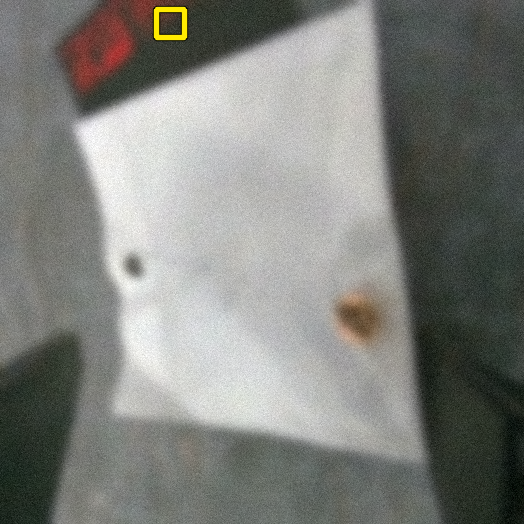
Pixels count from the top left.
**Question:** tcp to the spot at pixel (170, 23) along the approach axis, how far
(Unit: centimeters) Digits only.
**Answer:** 8.3

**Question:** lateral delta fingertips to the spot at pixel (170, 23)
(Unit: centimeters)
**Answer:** left 1.9

